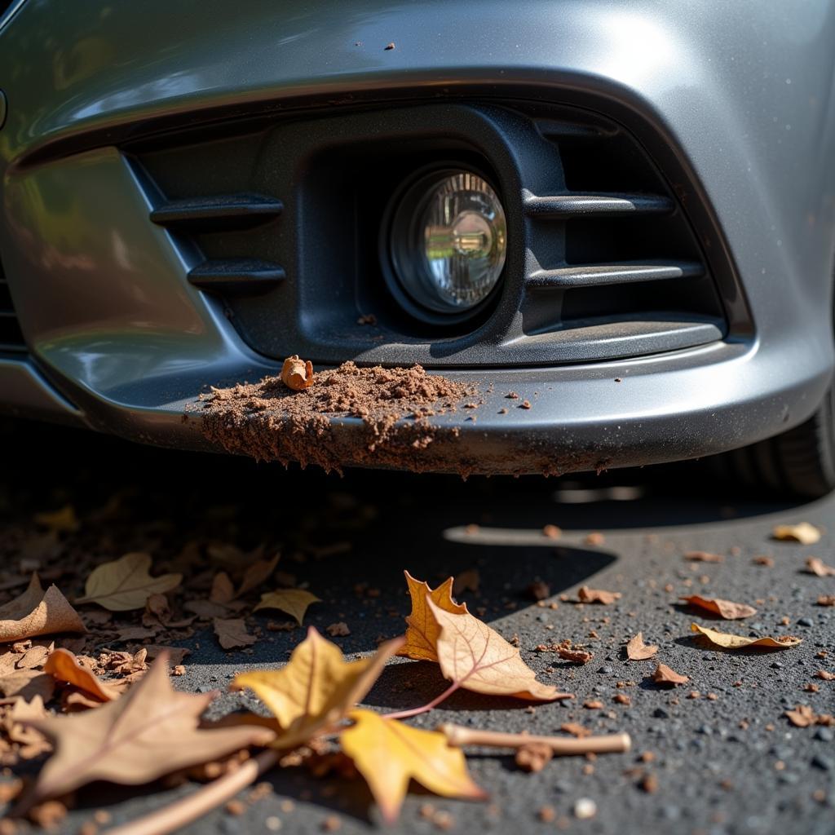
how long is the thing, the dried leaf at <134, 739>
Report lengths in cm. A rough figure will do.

12

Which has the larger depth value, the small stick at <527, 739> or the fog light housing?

fog light housing

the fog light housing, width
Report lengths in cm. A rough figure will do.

9

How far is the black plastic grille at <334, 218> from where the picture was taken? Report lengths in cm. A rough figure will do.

85

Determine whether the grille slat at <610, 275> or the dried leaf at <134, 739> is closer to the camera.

dried leaf

